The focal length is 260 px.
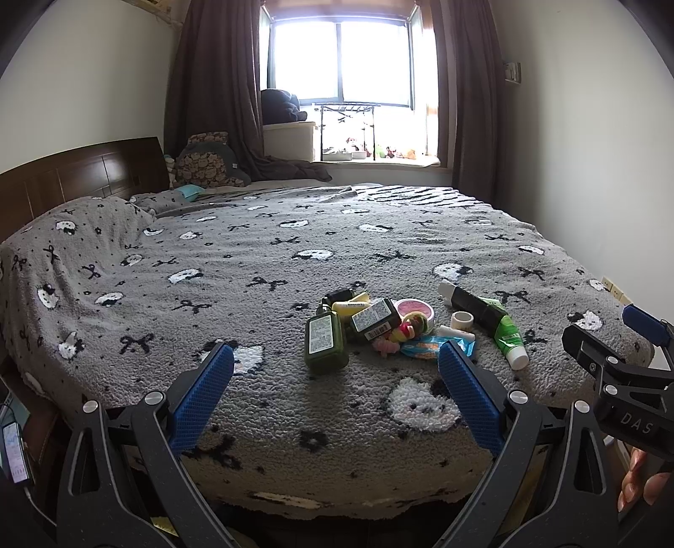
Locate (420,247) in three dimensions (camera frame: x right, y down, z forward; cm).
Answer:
(20.9, -6.1, 63.4)

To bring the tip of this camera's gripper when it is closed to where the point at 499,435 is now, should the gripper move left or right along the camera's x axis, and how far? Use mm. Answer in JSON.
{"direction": "right", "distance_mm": 49}

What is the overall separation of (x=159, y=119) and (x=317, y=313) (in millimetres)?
1973

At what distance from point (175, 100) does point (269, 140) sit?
864 mm

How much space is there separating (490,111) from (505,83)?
0.416 m

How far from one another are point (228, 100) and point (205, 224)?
45.91 inches

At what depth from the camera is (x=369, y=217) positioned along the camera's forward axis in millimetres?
842

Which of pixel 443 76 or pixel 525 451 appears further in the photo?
pixel 443 76

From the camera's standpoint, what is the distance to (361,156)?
2.034 meters

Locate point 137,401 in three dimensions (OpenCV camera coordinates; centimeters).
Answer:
(-26.4, 17.1, 23.1)

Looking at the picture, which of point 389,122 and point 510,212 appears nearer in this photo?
point 510,212

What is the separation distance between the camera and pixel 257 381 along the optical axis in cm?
28.2

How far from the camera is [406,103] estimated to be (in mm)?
2150

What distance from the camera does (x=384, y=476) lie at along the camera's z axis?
0.210 meters

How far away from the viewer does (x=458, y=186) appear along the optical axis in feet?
5.580

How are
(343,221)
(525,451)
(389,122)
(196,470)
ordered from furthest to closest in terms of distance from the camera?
(389,122) → (343,221) → (196,470) → (525,451)

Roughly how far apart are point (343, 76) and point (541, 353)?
2684mm

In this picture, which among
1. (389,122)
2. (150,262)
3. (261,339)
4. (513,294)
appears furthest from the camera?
(389,122)

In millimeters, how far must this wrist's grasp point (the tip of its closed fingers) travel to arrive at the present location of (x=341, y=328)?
192

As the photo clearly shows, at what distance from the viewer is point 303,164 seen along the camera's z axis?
1.710m

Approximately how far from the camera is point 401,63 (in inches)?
77.07

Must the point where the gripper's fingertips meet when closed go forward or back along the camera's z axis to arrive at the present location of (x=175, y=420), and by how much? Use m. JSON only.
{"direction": "back", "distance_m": 0.071}

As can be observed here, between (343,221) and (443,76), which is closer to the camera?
(343,221)

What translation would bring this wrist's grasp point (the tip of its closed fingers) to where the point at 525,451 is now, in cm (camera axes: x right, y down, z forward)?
(4.7, 1.1, -9.0)

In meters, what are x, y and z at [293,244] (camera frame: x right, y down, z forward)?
(-0.117, -0.070, 0.678)

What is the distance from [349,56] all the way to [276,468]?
2908 mm

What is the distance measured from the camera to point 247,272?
544 millimetres
